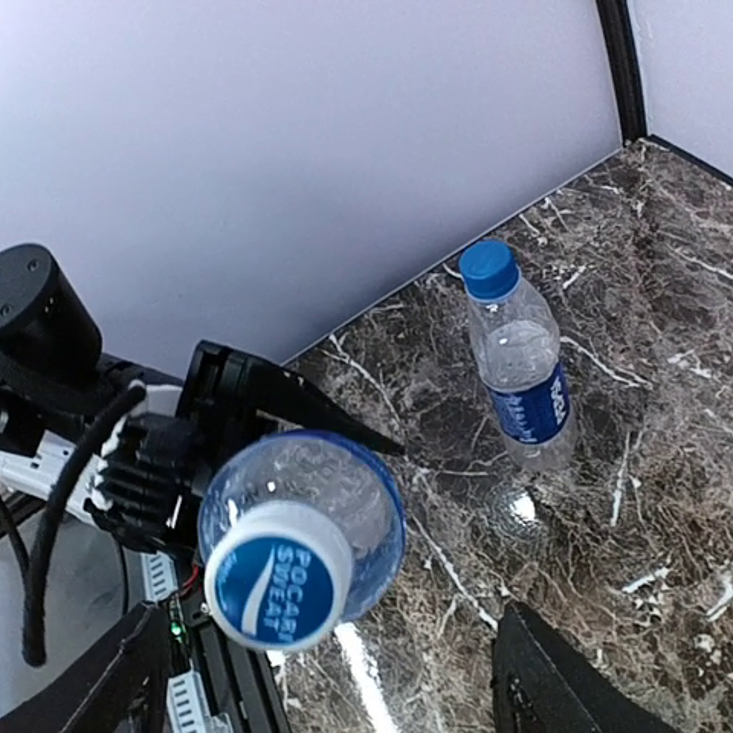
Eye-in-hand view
1. A vertical partition drawn in the image halfway between the blue cap near (489, 268) and the blue-labelled bottle near (303, 530) splits the picture in two. Which part holds the blue cap near (489, 268): left or right?
right
2. If this photo were mirrored left to right, would the blue cap near (489, 268) end up on the left half?
yes
